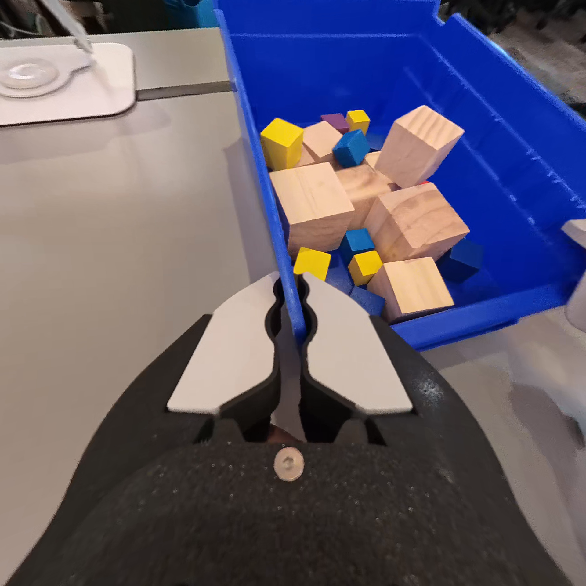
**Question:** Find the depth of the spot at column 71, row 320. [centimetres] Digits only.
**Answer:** 18.6

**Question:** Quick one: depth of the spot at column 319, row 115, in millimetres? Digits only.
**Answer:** 289

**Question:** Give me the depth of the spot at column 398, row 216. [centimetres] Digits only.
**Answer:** 18.5

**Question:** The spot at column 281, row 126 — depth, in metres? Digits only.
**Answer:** 0.202

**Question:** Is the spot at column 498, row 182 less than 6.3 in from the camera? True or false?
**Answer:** False.

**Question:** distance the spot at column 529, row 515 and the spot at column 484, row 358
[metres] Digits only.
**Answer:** 0.096

